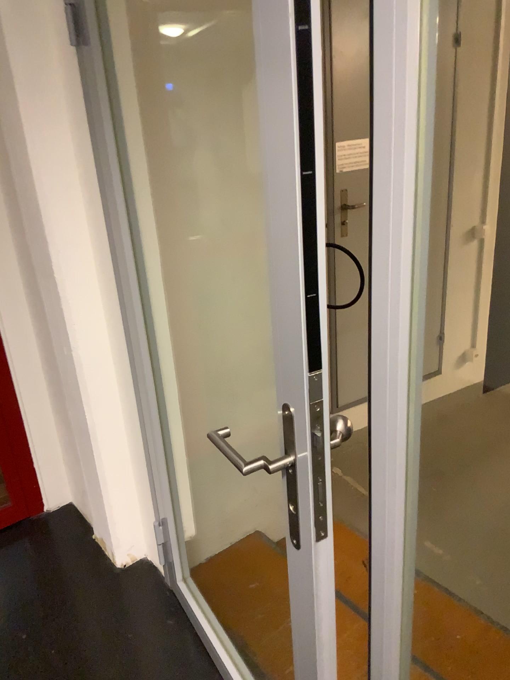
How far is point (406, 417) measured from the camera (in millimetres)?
903

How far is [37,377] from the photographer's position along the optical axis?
7.59 ft

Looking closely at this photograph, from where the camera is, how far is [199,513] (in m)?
2.14

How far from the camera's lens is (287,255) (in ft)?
2.62

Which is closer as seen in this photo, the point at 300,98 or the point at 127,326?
the point at 300,98

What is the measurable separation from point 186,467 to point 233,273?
0.72m

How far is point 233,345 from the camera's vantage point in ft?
6.68

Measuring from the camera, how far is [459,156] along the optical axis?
10.4 ft

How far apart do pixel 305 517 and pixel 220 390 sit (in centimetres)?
112

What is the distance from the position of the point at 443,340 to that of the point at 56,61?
9.13 ft

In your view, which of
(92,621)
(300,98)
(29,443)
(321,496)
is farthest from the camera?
(29,443)

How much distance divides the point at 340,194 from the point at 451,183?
33.1 inches

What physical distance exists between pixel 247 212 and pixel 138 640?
147cm

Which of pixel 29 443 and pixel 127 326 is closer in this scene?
pixel 127 326

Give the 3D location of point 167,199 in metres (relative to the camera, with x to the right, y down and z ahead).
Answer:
(-0.27, -0.41, 1.73)

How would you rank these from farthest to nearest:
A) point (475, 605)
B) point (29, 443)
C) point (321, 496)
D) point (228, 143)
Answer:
point (29, 443), point (475, 605), point (228, 143), point (321, 496)

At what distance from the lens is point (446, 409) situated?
371 cm

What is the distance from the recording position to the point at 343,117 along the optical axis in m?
2.69

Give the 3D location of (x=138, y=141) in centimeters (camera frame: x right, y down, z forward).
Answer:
(-34, -56, 164)

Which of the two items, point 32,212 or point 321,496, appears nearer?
point 321,496

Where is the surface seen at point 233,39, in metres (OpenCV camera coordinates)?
(-0.06, -0.89, 1.72)

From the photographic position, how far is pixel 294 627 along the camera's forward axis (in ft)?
3.53

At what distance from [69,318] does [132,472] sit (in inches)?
23.8
